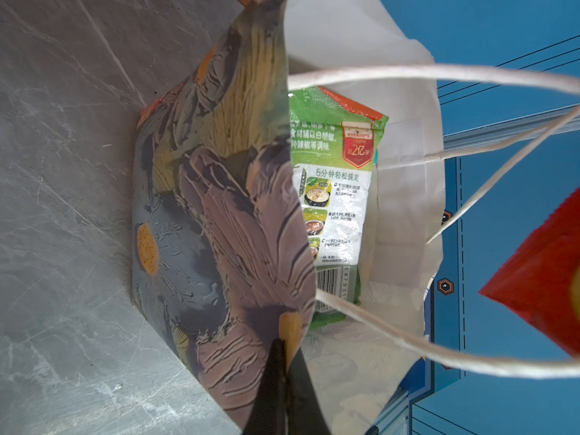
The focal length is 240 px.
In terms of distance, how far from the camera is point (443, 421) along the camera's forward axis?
0.79 meters

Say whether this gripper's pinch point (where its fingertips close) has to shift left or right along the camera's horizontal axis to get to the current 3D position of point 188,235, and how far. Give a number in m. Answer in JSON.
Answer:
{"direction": "left", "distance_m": 0.055}

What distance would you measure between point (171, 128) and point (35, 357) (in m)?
0.24

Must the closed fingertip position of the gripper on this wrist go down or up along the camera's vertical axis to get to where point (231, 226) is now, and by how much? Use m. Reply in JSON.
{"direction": "up", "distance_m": 0.046}

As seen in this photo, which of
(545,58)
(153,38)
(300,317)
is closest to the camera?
(300,317)

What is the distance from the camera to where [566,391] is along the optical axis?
607mm

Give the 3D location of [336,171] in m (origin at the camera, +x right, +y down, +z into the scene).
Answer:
(0.030, -0.028, 0.159)

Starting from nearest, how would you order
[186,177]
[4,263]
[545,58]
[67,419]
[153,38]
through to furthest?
[186,177], [4,263], [67,419], [153,38], [545,58]

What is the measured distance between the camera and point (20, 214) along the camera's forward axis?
0.697 feet

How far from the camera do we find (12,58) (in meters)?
0.21

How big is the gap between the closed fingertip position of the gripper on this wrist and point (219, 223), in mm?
58

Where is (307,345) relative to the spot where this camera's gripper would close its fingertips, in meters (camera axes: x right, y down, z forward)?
(0.012, 0.034, 0.075)

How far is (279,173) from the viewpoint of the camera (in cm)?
7.9

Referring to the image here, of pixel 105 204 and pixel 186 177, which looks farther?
pixel 105 204

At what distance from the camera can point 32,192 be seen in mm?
218

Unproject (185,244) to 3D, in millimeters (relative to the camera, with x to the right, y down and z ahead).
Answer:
(-59, 14, 137)

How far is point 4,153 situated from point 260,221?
26.8cm

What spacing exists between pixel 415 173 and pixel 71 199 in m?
0.32

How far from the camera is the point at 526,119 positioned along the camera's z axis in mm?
651

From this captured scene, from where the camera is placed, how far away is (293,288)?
0.08 m

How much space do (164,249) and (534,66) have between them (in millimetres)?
721

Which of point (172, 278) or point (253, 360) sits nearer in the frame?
point (253, 360)

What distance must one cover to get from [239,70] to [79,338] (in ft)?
0.94

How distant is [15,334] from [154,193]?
18.5 cm

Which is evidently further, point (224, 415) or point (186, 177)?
point (224, 415)

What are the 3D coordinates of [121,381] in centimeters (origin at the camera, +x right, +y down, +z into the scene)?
(-17.9, 16.3, 26.0)

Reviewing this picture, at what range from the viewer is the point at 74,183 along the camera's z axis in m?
0.24
